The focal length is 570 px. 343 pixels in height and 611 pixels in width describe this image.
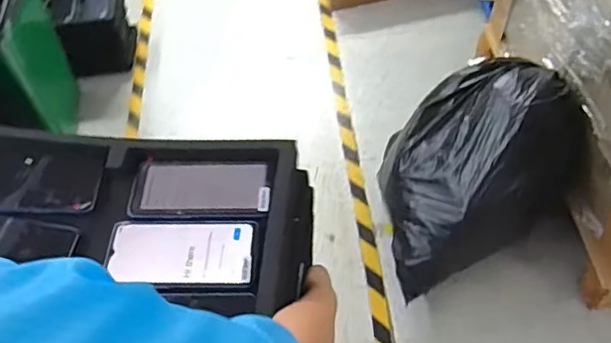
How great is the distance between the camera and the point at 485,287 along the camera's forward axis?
1.609 metres

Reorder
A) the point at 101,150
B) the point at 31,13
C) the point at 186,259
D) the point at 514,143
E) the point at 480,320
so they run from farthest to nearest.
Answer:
the point at 31,13, the point at 480,320, the point at 514,143, the point at 101,150, the point at 186,259

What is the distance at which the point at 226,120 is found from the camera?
203.3 centimetres

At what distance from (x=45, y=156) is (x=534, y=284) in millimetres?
1319

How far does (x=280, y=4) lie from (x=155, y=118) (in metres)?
0.769

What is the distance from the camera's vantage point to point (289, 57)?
2236 mm

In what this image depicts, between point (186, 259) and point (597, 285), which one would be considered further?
point (597, 285)

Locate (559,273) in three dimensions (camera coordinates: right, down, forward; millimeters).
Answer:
(684, 273, 1537)

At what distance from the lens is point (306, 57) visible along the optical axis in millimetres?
2202

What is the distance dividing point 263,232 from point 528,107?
1056mm

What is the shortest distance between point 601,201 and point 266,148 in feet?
3.852

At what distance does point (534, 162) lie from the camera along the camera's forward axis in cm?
163.2

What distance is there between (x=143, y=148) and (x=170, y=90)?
1.490m

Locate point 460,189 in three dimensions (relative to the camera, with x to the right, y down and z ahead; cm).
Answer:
(39.7, 4.7, 145.8)

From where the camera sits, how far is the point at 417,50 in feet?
7.018

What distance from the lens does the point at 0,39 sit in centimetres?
144.7

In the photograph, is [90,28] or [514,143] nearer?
[514,143]

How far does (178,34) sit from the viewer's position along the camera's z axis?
7.540 ft

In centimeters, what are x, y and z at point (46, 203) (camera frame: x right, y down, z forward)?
(-29.4, 3.7, 64.6)

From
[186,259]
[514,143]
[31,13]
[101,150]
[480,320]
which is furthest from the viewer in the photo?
[31,13]

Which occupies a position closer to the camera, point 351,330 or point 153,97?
point 351,330

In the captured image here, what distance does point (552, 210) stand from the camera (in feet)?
5.238

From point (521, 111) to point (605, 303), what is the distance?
1.792ft
